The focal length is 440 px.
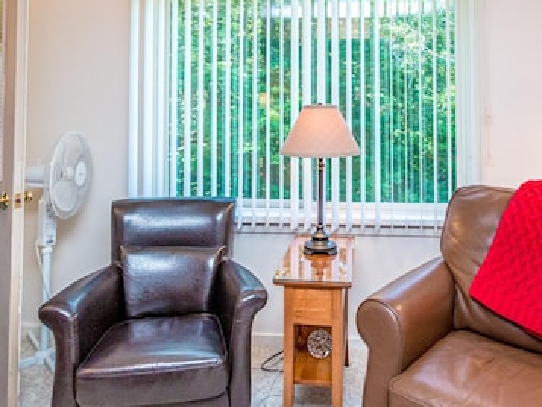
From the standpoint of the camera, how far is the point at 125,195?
2528 mm

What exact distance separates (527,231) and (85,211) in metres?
2.24

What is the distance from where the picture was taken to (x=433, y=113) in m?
2.25

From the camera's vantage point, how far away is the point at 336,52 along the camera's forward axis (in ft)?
7.47

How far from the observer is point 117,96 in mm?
2479

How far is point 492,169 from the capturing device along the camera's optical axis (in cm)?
231

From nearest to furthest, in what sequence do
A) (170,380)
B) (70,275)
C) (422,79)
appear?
(170,380), (422,79), (70,275)

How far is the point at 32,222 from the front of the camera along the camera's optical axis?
8.71 feet

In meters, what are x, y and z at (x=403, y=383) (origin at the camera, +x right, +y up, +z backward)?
(0.40, -0.54, -1.37)

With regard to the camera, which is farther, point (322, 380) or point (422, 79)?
point (422, 79)

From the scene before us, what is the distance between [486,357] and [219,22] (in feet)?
6.52

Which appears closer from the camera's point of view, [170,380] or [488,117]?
[170,380]

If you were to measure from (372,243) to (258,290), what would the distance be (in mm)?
981

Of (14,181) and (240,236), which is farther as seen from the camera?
(240,236)

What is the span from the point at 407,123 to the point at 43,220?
6.26 feet

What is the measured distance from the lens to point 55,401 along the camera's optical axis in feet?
5.20

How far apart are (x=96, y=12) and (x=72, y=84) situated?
43 centimetres

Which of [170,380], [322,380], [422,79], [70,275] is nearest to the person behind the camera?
[170,380]

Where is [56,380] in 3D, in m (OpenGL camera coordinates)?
(-0.72, -0.59, -1.57)

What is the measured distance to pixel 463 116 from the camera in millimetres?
2243

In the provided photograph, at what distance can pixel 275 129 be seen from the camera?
237 cm

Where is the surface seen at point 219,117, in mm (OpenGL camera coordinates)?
(-279, 476, -2387)

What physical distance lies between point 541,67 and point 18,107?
2.53 metres
